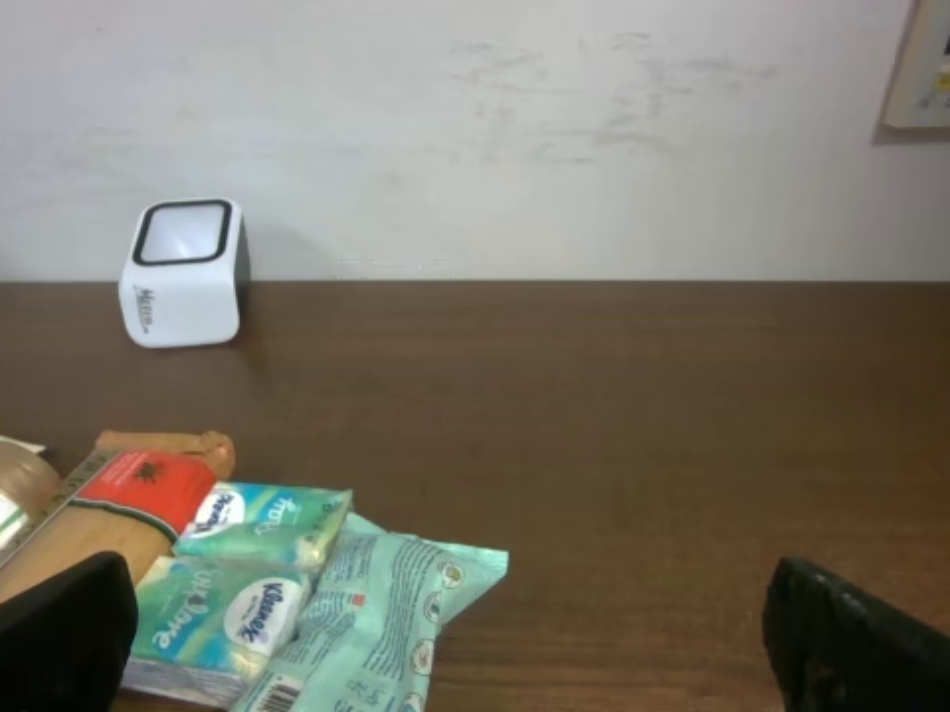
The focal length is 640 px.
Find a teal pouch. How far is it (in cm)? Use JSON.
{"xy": [264, 523], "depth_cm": 31.0}
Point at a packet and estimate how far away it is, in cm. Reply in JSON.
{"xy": [400, 582], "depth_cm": 26.8}
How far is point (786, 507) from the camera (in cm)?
34.9
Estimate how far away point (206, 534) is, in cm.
30.3
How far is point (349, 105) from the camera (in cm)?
56.0
